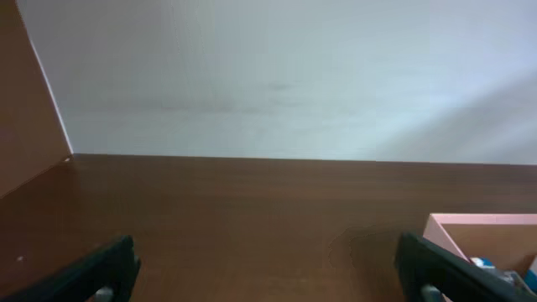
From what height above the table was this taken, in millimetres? 302 millimetres
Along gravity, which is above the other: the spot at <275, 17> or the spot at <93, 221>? the spot at <275, 17>
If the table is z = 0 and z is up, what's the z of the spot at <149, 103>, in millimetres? 129 millimetres
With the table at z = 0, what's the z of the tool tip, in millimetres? 229 millimetres
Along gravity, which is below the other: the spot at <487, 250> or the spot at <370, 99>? the spot at <487, 250>
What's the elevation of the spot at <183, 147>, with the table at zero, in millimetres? 21 millimetres
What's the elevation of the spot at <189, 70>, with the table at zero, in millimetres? 201 millimetres
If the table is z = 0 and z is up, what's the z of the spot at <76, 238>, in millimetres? 0 millimetres
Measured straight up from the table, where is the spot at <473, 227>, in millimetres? 87 millimetres
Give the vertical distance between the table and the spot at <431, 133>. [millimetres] 70 millimetres
